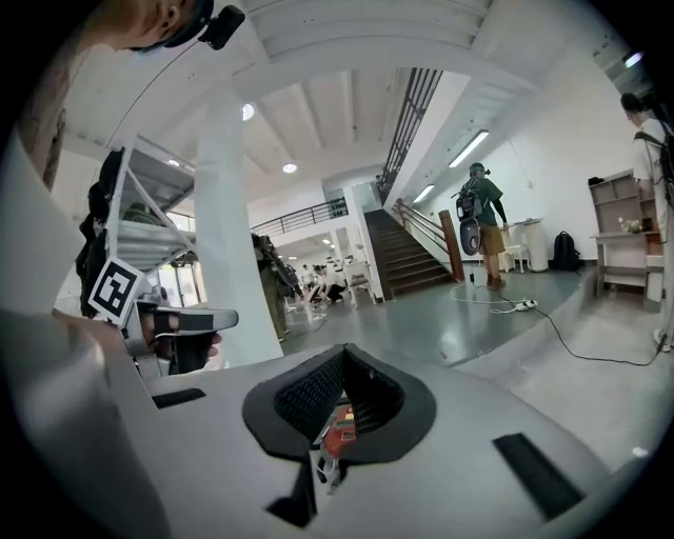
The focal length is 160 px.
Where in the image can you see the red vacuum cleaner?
[339,422]

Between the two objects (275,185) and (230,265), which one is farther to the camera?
(275,185)

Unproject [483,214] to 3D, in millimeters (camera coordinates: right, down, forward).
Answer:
(1639, -668, 1471)

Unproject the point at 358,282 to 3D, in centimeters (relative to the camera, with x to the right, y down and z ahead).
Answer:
(20.8, 19.5, 250.7)

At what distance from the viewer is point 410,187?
12.293ft

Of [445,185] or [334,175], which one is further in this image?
[334,175]

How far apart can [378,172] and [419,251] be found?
525.7 cm

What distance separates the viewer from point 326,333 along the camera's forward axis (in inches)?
71.44

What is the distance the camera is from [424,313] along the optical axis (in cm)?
163.4

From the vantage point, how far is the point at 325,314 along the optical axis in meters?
2.655

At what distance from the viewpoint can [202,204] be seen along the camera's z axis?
25.27 inches

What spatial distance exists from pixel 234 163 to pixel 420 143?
2962 mm

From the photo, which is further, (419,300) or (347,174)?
(347,174)

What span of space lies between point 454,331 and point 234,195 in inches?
71.37

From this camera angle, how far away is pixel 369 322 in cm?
182.1

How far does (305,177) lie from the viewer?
6.319m

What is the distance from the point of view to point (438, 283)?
2569 millimetres

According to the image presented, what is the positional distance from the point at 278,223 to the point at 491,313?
7340 mm
